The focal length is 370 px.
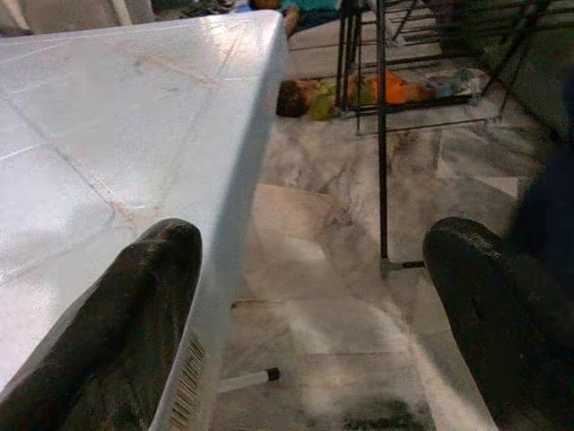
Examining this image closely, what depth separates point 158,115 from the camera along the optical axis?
238mm

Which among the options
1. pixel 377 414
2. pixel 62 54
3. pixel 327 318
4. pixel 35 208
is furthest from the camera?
pixel 327 318

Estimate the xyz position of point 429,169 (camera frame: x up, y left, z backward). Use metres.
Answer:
(0.158, -0.468, -1.222)

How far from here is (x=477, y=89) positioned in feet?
4.651

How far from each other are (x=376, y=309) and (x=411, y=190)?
45.1 centimetres

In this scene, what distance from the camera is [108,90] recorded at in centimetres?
27.4

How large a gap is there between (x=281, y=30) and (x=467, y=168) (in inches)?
40.90

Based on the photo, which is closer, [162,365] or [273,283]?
[162,365]

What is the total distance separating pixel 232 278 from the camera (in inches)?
6.84

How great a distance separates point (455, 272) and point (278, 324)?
2.692 feet

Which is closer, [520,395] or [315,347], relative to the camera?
[520,395]

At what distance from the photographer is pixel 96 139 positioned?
0.728 feet

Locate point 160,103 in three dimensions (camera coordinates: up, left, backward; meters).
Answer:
(0.078, 0.089, -0.250)

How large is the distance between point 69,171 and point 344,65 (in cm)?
119.4

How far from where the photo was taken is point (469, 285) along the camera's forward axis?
0.080 m

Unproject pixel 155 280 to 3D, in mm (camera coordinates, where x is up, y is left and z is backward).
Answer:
(-12, 26, -69)

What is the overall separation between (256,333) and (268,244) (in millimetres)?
271

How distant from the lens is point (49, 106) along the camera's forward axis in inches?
10.33

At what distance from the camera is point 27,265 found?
15.2cm

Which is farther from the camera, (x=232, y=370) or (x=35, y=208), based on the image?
(x=232, y=370)

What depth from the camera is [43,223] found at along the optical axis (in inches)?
6.70

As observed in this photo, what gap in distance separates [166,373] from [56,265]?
0.336 feet

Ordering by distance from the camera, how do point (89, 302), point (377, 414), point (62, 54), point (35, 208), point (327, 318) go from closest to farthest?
point (89, 302)
point (35, 208)
point (62, 54)
point (377, 414)
point (327, 318)
